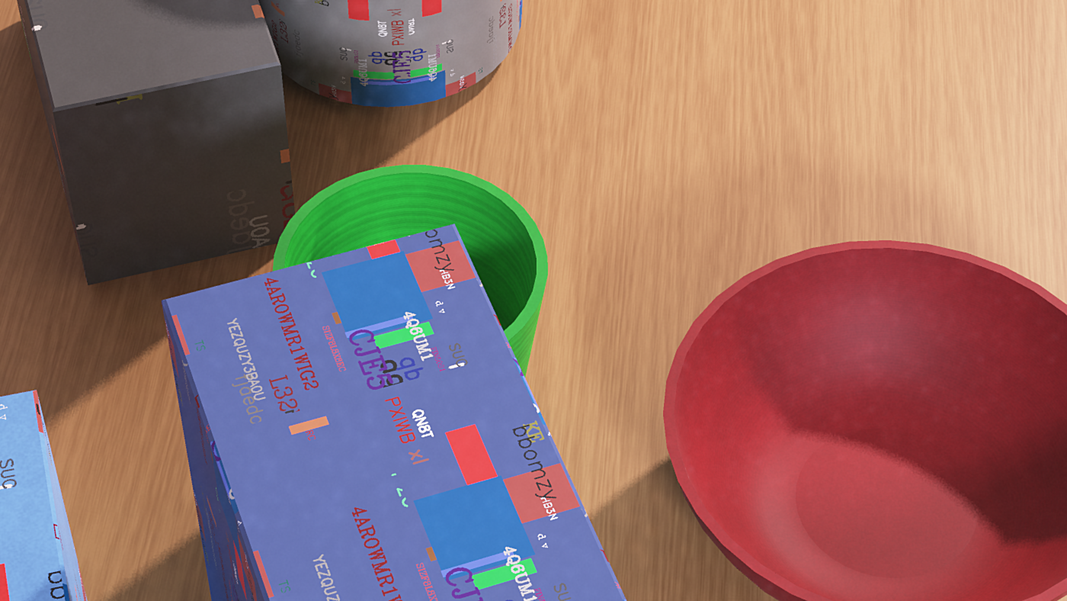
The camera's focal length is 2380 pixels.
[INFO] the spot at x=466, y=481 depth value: 16.8 inches
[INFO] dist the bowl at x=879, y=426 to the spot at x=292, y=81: 9.1 inches
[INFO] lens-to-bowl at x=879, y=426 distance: 27.5 inches
